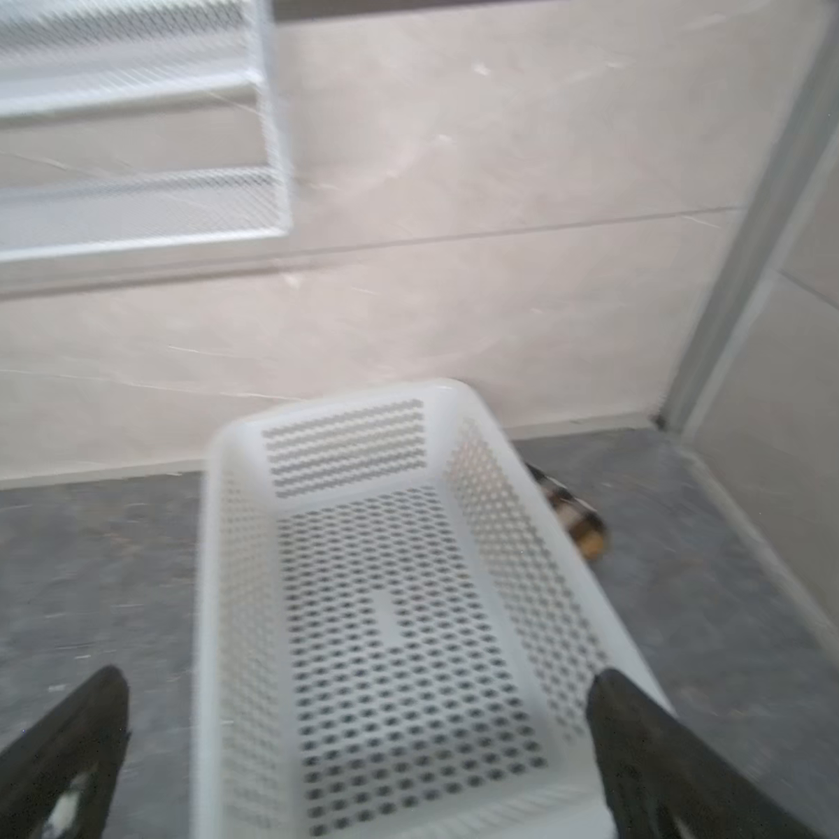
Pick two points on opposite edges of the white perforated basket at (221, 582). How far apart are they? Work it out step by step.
Actual size ≈ 27.5 cm
Edge pixels: (198, 609), (611, 609)
Size in pixels = 611 - 198 = 413 px
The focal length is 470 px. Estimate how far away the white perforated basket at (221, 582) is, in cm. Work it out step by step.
Distance from the camera = focal length · actual size / size in pixels = 470 · 27.5 / 413 = 31.3 cm
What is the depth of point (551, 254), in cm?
46.6
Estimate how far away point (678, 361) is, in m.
0.561
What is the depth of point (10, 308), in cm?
45.3
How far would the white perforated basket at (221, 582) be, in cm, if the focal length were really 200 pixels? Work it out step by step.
Distance from the camera = focal length · actual size / size in pixels = 200 · 27.5 / 413 = 13.3 cm
